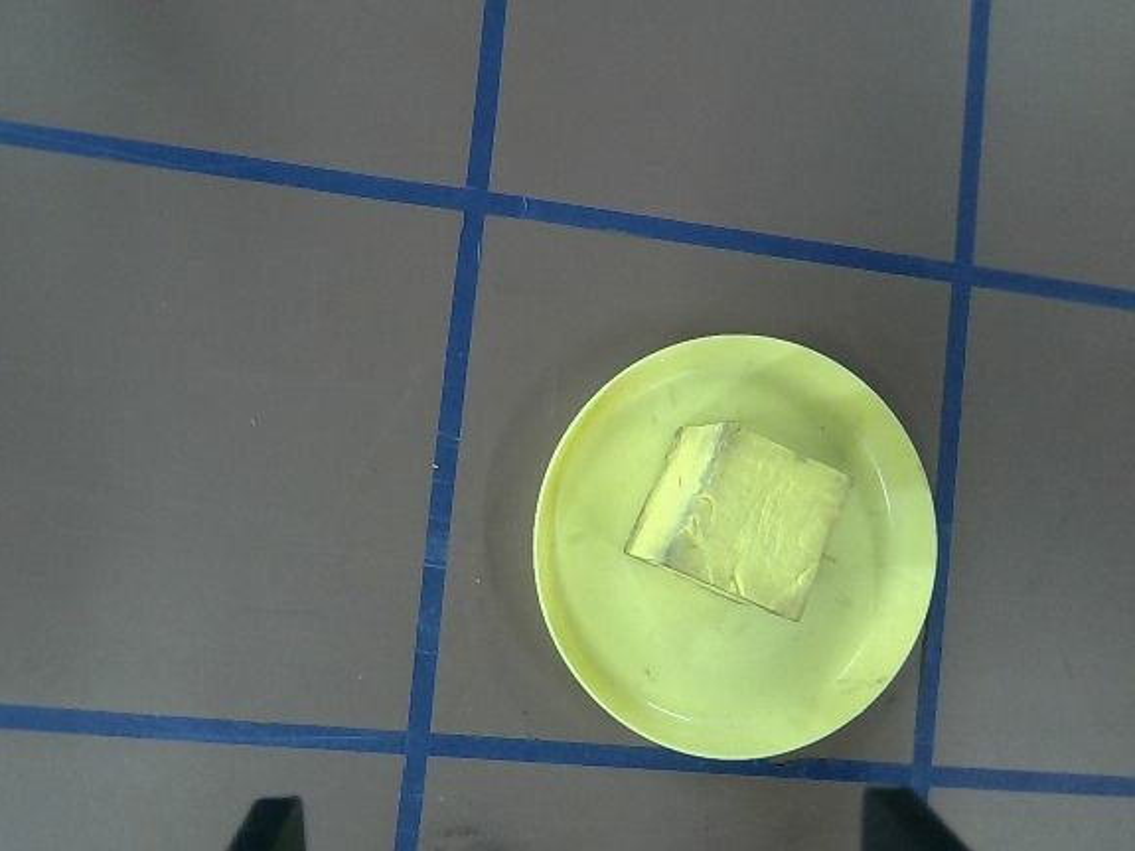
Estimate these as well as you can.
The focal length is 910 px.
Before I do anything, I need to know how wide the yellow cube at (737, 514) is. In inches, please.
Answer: 2.9in.
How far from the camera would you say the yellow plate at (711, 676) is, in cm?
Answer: 40.8cm.
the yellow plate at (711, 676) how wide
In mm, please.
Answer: 183mm.
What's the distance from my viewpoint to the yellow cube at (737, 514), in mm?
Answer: 351mm.
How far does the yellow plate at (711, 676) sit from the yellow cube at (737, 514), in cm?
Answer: 9.4cm.
